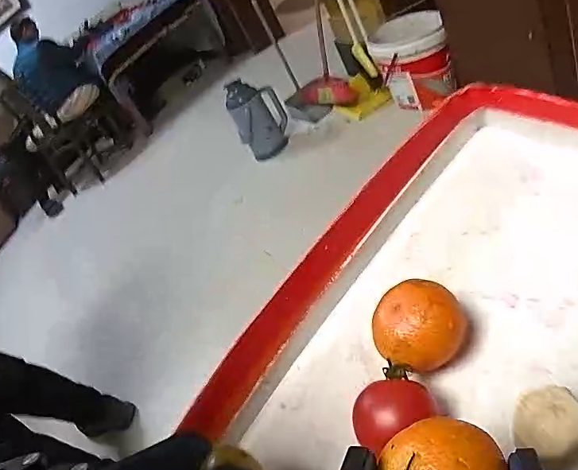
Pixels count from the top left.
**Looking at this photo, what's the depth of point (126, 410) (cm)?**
approx. 144.6 centimeters

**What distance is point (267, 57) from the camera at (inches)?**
approx. 128.5 inches

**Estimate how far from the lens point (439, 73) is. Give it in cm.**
approx. 166.6 centimeters

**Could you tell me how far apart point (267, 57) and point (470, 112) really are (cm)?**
approx. 322.9 centimeters

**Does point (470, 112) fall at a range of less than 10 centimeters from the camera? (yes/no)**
no

